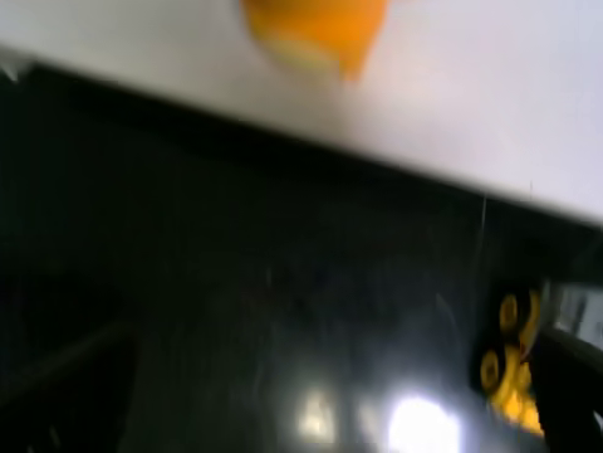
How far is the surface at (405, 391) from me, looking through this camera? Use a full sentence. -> The camera's distance to the surface at (405, 391) comes out to 28.7 cm.
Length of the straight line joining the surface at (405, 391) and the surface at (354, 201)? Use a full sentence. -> Between the surface at (405, 391) and the surface at (354, 201), the distance is 14.0 cm.
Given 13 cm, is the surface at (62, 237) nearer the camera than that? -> No
